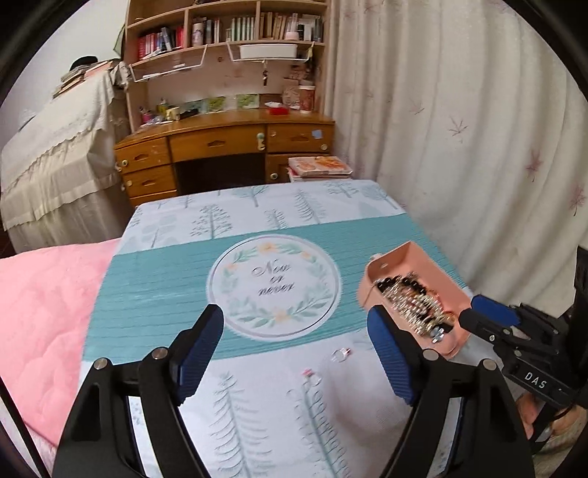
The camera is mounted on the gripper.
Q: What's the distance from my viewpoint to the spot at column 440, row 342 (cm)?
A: Around 24.9 cm
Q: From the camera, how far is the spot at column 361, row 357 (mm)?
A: Around 246 mm
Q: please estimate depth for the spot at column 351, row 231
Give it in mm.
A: Around 428 mm
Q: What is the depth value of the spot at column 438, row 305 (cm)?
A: Around 26.5 cm
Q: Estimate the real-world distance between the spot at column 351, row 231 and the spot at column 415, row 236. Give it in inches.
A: Around 5.6 in
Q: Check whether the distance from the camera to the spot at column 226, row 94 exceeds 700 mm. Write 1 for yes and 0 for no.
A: 1
